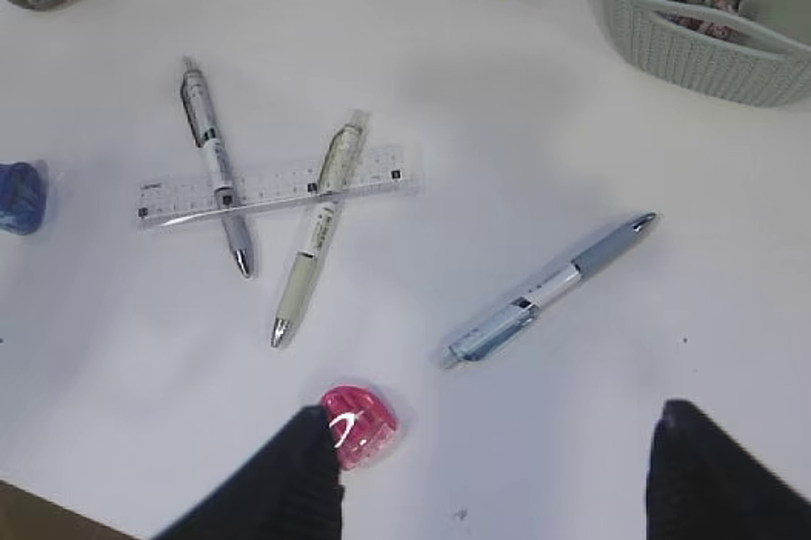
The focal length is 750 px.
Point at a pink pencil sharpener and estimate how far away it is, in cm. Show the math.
Position in the image: (357, 425)
Edge pixels: (350, 385), (374, 456)
Size in pixels = sqrt((374 - 350)^2 + (456 - 385)^2) = 75 px
Real size ≈ 4.0 cm
Distance = focal length * real size / size in pixels = 750 * 4.0 / 75 = 40.0 cm
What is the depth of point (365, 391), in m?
0.409
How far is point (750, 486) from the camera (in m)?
0.090
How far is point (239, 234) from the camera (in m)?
0.441
